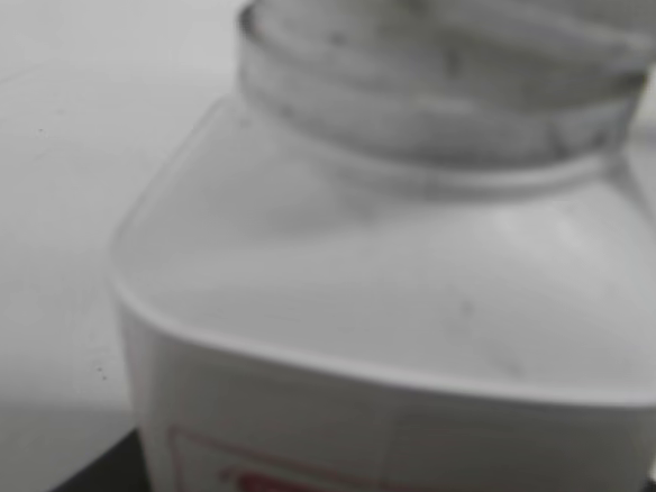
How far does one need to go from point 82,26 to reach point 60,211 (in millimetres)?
220

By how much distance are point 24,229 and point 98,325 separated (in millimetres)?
58

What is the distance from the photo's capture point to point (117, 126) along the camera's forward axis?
0.846 feet

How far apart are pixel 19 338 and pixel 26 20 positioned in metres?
0.294

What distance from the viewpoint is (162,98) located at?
11.32 inches

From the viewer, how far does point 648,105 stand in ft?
1.170

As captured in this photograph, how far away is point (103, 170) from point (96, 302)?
0.081 meters

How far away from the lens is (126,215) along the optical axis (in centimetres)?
19.4

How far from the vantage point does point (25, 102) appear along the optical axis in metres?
0.268

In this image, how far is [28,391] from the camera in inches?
5.45

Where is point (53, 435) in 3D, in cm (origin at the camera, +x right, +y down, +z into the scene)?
(-6.3, 4.3, 12.9)

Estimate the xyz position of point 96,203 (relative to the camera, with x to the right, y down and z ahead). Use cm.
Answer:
(-8.5, -1.6, 20.6)

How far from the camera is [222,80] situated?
0.314 meters

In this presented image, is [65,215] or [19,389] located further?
[65,215]

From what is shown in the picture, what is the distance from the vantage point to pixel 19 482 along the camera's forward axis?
12.0cm

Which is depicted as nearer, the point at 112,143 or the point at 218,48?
the point at 112,143

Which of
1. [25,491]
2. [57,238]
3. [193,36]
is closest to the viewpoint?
[25,491]

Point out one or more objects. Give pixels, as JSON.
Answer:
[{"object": "bottle", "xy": [404, 324]}, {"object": "cap", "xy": [472, 19]}]
